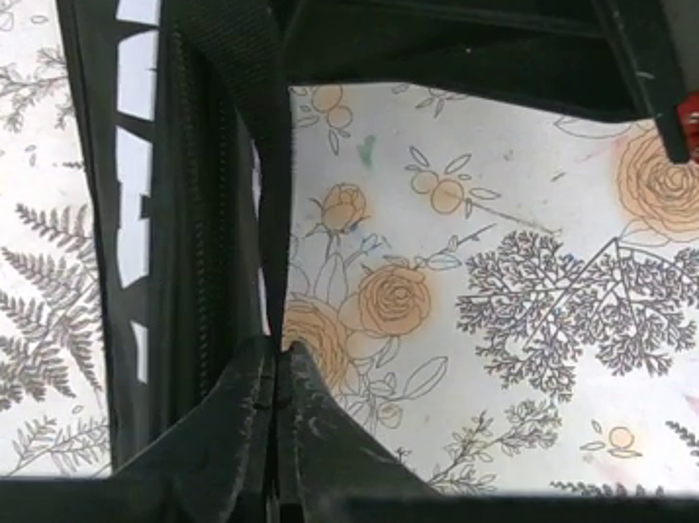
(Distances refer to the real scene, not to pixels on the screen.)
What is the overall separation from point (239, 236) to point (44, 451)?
0.650 feet

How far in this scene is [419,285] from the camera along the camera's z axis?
0.282m

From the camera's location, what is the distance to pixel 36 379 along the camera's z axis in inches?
12.22

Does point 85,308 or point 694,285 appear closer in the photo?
point 694,285

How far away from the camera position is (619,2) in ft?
0.287

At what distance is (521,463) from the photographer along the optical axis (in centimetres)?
27.0

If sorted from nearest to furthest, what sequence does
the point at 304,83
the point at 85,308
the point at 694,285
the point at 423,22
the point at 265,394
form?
the point at 265,394, the point at 423,22, the point at 304,83, the point at 694,285, the point at 85,308

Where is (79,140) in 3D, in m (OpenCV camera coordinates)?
(-0.115, -0.052, 0.316)

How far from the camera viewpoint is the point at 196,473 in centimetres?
8.4

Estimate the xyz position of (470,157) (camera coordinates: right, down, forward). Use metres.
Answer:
(0.044, -0.038, 0.283)

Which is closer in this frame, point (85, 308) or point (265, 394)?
point (265, 394)

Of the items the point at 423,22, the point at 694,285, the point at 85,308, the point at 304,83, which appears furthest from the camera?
the point at 85,308

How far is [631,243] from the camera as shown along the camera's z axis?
269 millimetres

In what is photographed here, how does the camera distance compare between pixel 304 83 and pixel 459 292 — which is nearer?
pixel 304 83

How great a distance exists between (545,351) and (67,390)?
0.620 ft

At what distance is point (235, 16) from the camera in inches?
5.57

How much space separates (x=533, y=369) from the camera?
272mm

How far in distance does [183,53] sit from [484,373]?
0.554 feet

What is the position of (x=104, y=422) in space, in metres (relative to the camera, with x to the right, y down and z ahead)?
(-0.100, 0.065, 0.303)

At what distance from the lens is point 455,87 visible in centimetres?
14.7

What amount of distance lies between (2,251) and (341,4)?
240 millimetres

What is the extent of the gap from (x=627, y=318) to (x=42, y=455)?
0.233 meters

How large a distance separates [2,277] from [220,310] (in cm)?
20.3
